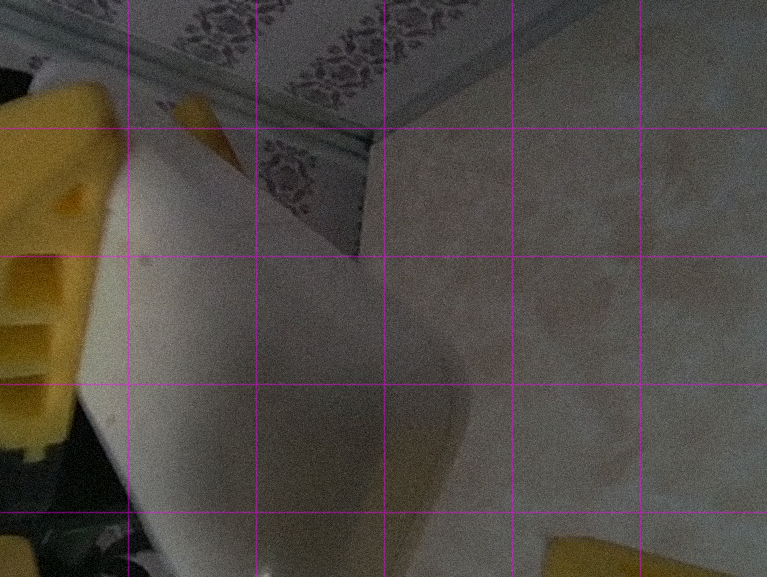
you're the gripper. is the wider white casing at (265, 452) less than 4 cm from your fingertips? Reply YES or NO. YES
